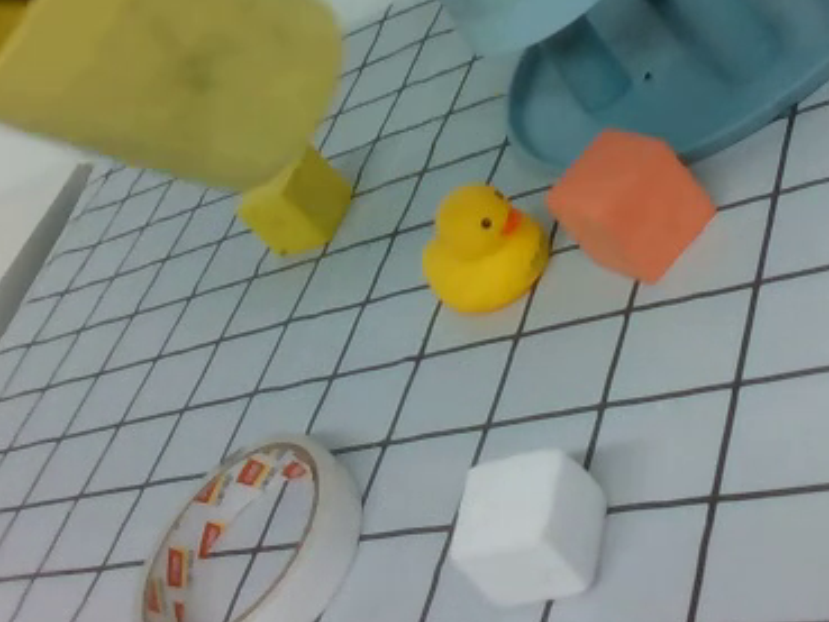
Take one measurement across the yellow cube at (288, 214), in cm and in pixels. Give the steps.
Actual size ≈ 4.7 cm
Endpoints: (263, 240), (333, 170)
Apparent size = √((333 - 263)² + (240 - 170)²) = 99 px
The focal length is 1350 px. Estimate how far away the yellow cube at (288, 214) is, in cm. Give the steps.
Depth = focal length · actual size / apparent size = 1350 · 4.7 / 99 = 64.1 cm
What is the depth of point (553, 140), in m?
0.537
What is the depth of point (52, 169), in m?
1.051
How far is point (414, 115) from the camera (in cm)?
67.2
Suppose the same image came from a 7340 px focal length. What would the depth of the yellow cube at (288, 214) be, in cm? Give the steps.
Depth = focal length · actual size / apparent size = 7340 · 4.7 / 99 = 348.5 cm
